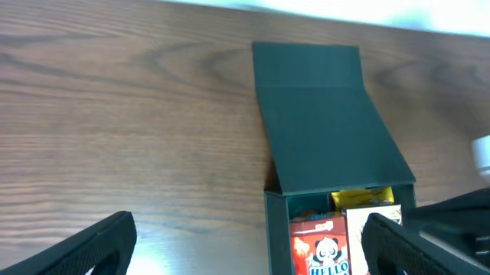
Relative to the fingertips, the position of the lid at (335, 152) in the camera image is higher.
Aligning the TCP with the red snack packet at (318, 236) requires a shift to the right.
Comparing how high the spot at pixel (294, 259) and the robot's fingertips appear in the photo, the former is lower.
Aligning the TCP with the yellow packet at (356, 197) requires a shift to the right.
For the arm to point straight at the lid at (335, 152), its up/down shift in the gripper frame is 10.1 cm down.
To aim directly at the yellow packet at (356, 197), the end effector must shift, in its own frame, down.
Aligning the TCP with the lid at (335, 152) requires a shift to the right.
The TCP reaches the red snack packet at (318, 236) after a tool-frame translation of 8.7 cm to the right, 16.5 cm down and 14.4 cm forward.
